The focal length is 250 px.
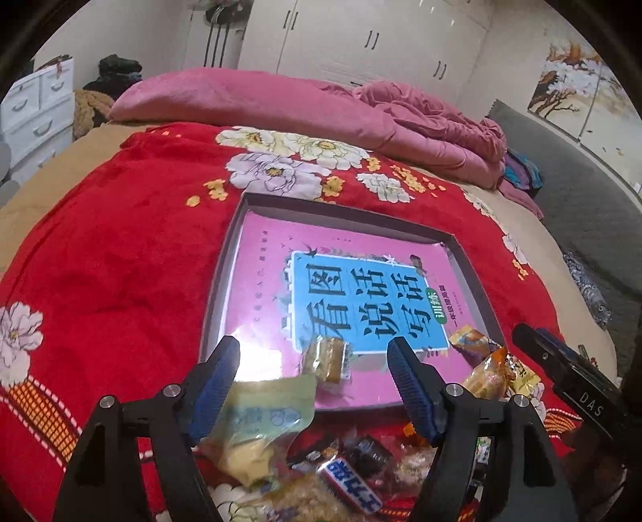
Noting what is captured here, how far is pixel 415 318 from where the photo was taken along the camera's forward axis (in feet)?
0.81

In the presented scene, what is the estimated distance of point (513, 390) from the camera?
156 mm

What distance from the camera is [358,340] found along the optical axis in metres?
0.21

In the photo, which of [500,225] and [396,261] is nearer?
[396,261]

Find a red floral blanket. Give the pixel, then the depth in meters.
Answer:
[120,257], 0.194 meters

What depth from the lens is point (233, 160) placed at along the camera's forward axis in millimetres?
344

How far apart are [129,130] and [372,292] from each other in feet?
2.18

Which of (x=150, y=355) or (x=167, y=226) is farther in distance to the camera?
(x=167, y=226)

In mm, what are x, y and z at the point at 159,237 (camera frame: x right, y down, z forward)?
(-167, -41, 225)

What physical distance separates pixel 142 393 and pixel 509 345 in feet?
1.34

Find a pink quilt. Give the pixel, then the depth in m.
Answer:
[281,105], 0.478 m

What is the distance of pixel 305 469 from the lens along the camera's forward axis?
12.7 centimetres

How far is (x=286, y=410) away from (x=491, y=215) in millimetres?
633

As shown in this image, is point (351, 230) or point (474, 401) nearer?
point (474, 401)

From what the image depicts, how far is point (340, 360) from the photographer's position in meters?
0.17

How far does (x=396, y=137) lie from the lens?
0.56 m

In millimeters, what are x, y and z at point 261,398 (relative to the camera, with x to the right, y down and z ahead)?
(-32, 71, 129)

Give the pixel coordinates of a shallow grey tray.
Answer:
[223,281]

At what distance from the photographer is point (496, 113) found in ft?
4.36

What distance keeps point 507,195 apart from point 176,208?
1.43 metres
